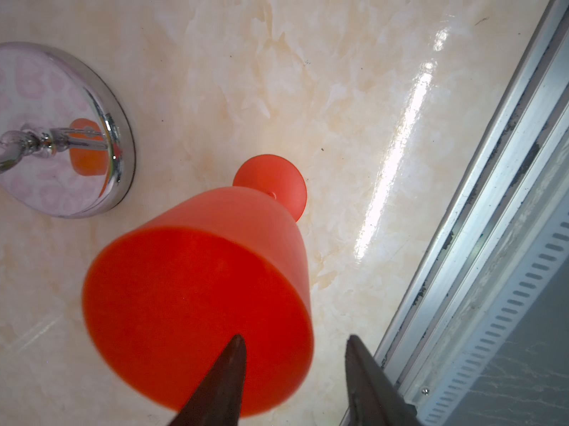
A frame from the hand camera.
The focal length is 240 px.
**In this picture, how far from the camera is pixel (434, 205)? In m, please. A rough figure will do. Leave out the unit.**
0.23

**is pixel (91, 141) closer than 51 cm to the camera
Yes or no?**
Yes.

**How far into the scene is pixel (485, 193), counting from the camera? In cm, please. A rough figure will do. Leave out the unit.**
22

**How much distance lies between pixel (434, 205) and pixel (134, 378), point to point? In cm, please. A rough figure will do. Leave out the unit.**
25

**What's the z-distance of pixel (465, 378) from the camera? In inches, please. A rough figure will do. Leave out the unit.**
11

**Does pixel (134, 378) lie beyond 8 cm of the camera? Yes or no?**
Yes.

